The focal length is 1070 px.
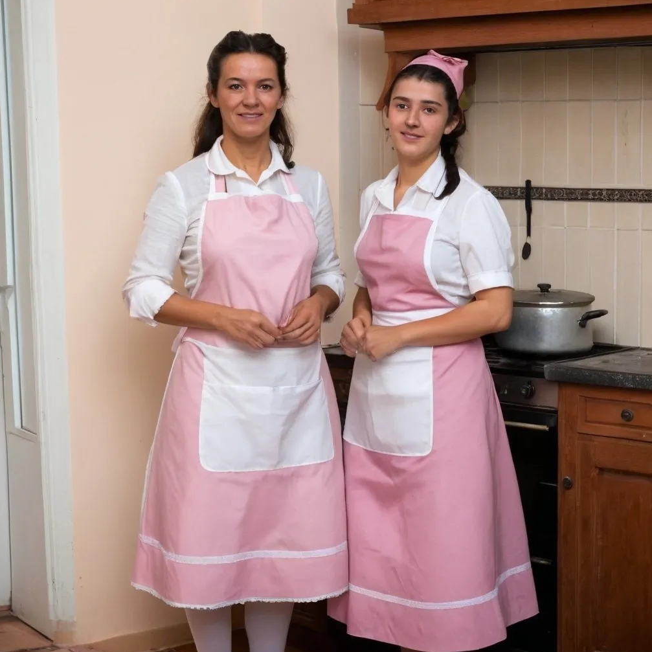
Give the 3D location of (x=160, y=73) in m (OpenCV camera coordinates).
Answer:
(-0.45, -0.69, 2.95)

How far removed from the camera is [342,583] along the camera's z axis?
2.33 metres

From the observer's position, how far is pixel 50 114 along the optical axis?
2747 mm

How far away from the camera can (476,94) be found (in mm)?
3239

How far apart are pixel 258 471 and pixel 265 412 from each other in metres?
0.13

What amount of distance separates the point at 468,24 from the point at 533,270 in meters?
0.78

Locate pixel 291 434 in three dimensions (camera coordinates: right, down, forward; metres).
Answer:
(-0.07, 0.24, 2.34)

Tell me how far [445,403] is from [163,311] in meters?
0.63

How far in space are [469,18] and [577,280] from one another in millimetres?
821

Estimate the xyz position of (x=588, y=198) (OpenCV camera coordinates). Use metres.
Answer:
(0.75, -0.36, 3.06)

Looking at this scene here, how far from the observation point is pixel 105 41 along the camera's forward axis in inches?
111

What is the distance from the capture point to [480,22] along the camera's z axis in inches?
109

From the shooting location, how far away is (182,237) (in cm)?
230

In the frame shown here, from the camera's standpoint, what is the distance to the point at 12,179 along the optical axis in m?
2.88

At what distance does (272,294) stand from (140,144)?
33.1 inches

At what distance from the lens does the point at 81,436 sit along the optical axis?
9.47 ft

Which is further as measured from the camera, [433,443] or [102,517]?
[102,517]

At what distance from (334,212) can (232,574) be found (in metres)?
1.40

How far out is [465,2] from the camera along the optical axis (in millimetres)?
2733

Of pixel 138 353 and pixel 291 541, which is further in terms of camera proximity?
pixel 138 353
